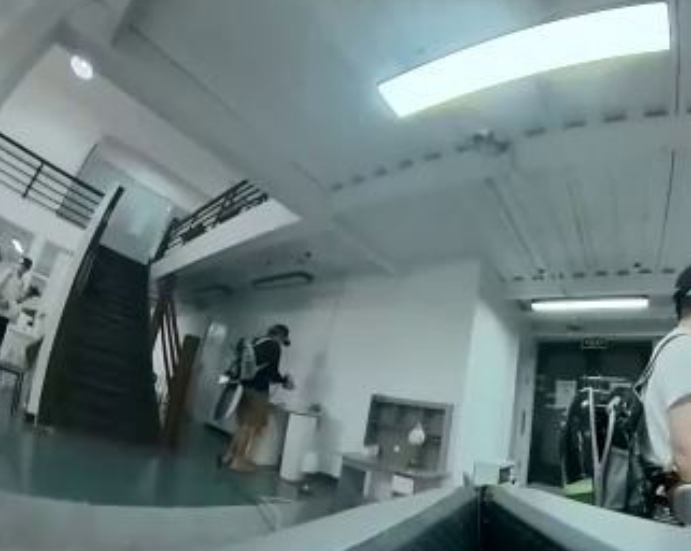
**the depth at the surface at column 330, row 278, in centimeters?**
Its depth is about 517.7 cm.

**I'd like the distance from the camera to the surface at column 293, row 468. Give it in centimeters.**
I'd estimate 341.5 cm.

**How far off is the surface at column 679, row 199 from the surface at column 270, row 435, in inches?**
199.2 in or so.

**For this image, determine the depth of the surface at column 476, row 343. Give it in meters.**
Somewhere near 3.155 m.

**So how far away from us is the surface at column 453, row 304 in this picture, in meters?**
Somewhere near 3.401 m.

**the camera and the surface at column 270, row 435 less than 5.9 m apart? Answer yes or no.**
yes

